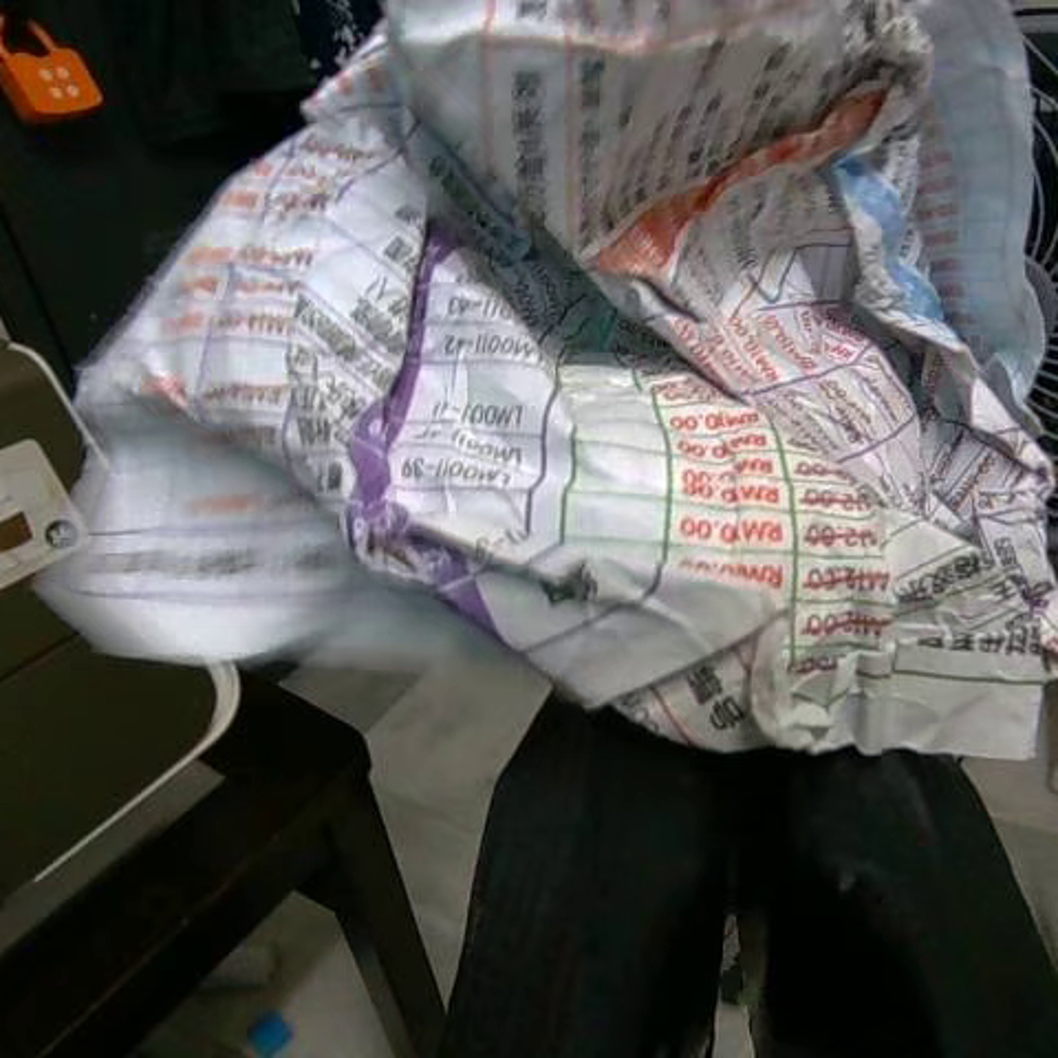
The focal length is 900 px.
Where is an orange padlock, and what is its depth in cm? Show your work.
Location: (49, 87)
Edge pixels: (3, 85), (71, 48)
Size in the image = √((71 - 3)² + (85 - 48)²) = 77 px
True size ≈ 6.2 cm
Depth = focal length × true size / size in the image = 900 × 6.2 / 77 = 72.5 cm
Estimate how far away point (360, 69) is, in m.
0.069
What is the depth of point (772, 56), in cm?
7.6
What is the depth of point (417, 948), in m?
0.682
